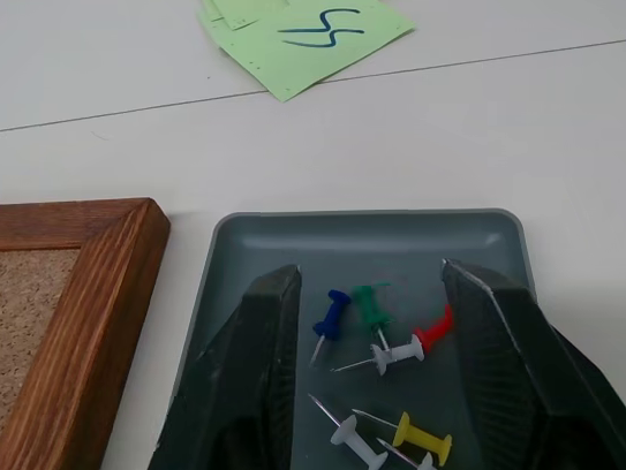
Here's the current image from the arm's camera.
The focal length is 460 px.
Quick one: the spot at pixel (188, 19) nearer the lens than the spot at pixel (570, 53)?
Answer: no
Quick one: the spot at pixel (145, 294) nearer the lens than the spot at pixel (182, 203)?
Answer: yes
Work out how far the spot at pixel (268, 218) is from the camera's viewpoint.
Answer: about 155mm
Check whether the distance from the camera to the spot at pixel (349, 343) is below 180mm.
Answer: yes
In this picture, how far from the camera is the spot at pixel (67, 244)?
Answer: about 154mm
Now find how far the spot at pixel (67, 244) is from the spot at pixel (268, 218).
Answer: about 67mm
